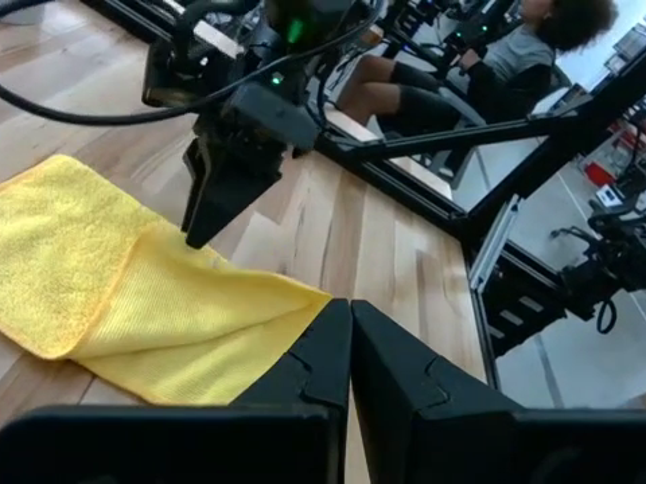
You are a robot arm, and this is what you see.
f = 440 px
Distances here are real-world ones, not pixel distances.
Operator: Say how far point (438, 207) is from point (205, 374).
Robot: It comes to 48.2cm.
Operator: Camera-to-point (438, 207) range?
Robot: 68.3cm or so.
Operator: Please tell me the depth of point (241, 97) as seen from the camera.
Robot: 27.9cm, roughly.
